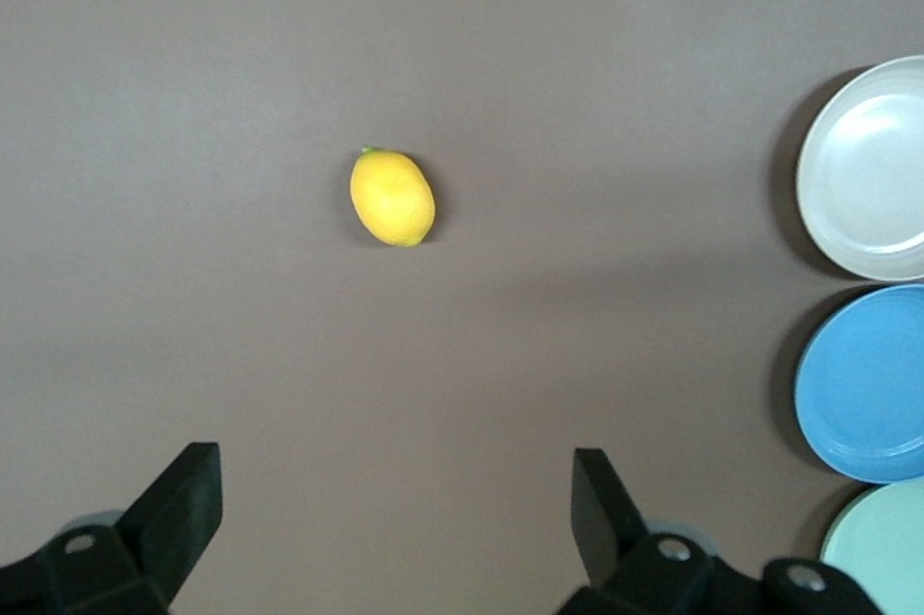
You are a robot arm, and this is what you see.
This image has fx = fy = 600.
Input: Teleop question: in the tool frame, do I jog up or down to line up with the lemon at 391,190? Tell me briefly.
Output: Move the gripper up.
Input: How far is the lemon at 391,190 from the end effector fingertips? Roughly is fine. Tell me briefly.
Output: Roughly 0.35 m.
